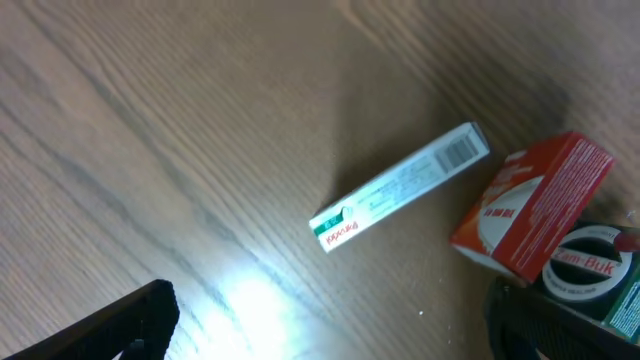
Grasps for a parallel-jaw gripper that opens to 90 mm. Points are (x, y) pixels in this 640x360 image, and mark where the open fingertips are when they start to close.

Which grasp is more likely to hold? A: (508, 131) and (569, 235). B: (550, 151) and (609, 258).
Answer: A

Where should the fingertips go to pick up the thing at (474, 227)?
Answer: [[476, 170], [574, 235]]

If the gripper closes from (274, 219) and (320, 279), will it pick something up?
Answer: No

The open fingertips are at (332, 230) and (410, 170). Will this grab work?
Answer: No

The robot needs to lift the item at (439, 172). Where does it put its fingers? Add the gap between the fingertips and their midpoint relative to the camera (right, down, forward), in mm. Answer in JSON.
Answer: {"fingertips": [[374, 159], [410, 215]], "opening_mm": 47, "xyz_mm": [49, 4, 232]}

